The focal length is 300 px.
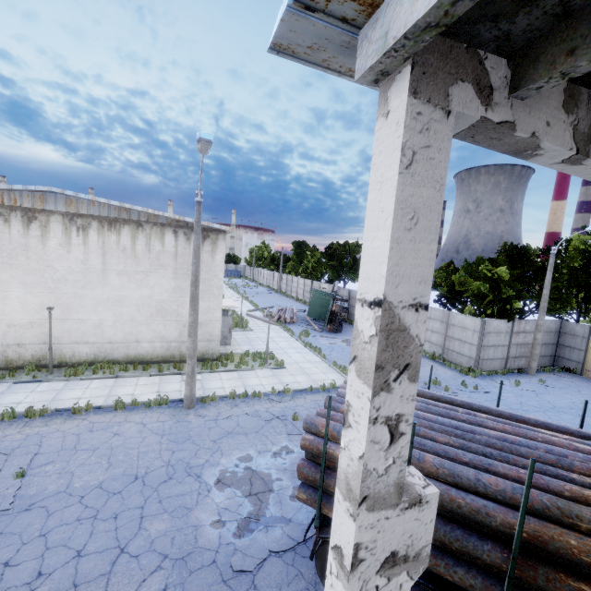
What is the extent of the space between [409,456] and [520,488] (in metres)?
1.53

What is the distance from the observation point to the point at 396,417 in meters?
2.06

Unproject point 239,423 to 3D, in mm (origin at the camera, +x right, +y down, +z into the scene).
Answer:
(-2217, 5075, 11727)

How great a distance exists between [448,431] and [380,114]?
579 cm

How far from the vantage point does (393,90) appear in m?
1.85

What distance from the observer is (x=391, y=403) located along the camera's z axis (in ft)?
6.63

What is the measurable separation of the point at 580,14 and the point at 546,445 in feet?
20.8

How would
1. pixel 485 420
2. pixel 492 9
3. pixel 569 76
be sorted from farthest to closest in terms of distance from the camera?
pixel 485 420 > pixel 569 76 > pixel 492 9

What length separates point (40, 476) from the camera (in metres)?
8.25

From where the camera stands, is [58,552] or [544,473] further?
[58,552]

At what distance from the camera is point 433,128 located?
1832mm

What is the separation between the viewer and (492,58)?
1.92 metres

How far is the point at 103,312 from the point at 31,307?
3.06 metres

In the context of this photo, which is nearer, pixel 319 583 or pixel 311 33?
pixel 311 33

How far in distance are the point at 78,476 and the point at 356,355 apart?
10.2m

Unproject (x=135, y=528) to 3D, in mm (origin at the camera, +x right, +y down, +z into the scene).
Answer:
(-3780, 5502, 6973)

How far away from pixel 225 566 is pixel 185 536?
123cm

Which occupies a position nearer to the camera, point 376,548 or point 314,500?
point 376,548

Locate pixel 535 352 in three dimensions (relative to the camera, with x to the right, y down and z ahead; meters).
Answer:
(16.66, 3.95, 20.55)

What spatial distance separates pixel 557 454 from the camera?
516cm

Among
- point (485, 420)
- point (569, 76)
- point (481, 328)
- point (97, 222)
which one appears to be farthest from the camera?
point (481, 328)

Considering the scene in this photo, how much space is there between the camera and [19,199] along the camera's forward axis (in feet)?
45.6

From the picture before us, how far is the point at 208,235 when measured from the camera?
1709 cm
